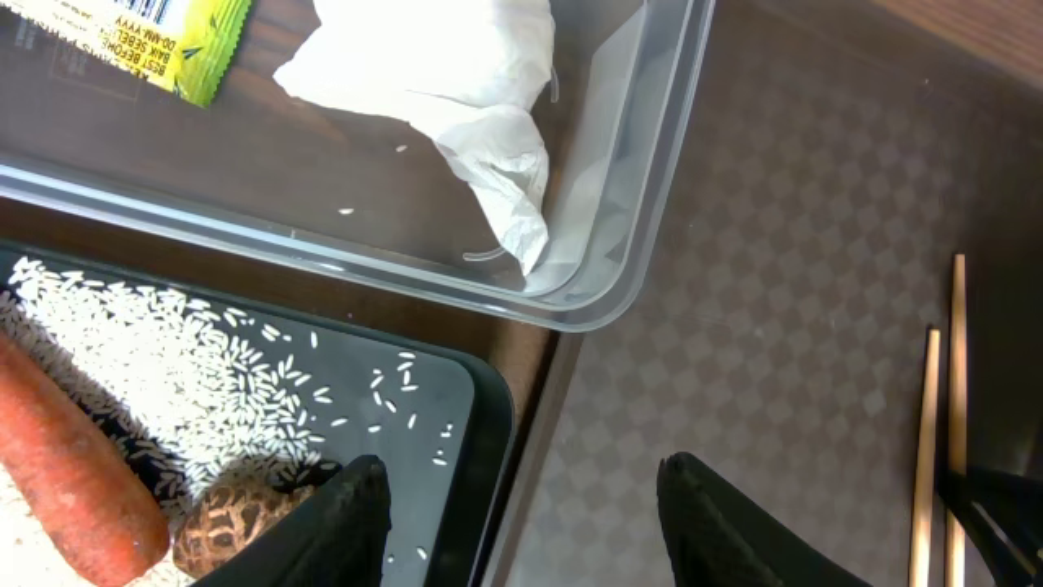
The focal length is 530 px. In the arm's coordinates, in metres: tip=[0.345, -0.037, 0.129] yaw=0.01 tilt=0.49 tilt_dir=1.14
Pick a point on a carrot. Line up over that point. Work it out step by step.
Carrot: at (95, 511)
Spot straight below the gripper: (453, 367)
Gap right in the image ~ -0.122 m
Gap up in the image ~ -0.042 m
Image right, in the arm's axes = (cos(yaw), sin(yaw)) = (cos(0.01), sin(0.01)) = (1.000, 0.010)
Image up, in the arm's axes = (-sin(yaw), cos(yaw)) = (-0.010, 1.000)
Move = gap right * image right + gap up * image up = -0.122 * (1.000, 0.010) + (-0.042) * (-0.010, 1.000) = (-0.122, -0.043) m
New position = tip + move = (0.345, -0.037) + (-0.122, -0.043) = (0.223, -0.080) m
Length of the move = sqrt((-0.122)**2 + (-0.043)**2) = 0.129 m
Already lined up (within 0.02 m)? 0.129 >= 0.02, so no
